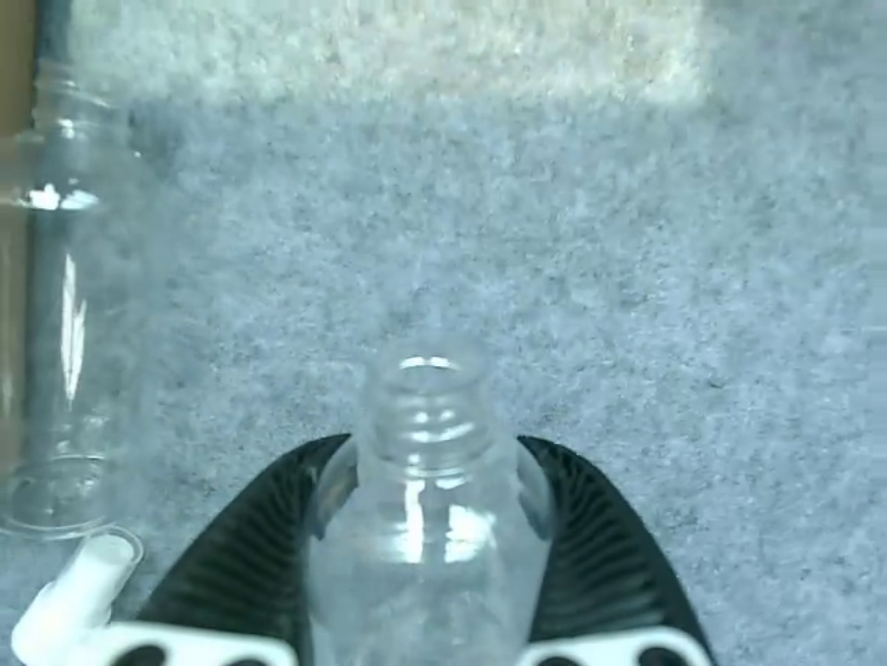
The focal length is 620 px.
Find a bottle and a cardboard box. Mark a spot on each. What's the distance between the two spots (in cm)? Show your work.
Bottle: at (75, 188), depth: about 16.8 cm
Cardboard box: at (10, 312), depth: about 15.6 cm
Difference across the image: about 3.5 cm
Depth difference = 16.8 - 15.6 = 1.2 cm
Distance = sqrt(difference across the image^2 + depth difference^2) = sqrt(3.5^2 + 1.2^2) = 3.7 cm
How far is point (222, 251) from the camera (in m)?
0.175
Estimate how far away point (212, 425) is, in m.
0.189
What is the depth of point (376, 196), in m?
0.173
